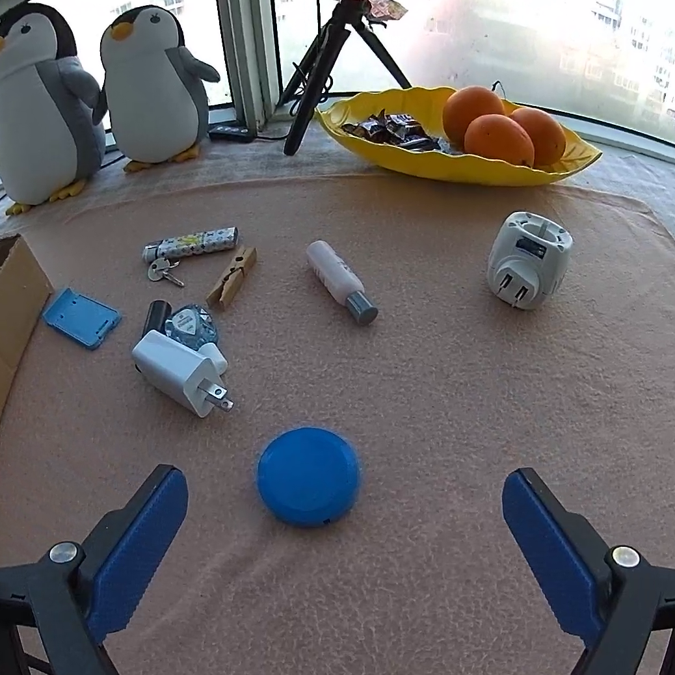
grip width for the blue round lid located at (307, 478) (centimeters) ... 5
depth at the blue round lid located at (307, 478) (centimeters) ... 18
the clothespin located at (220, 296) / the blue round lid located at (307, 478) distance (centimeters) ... 15
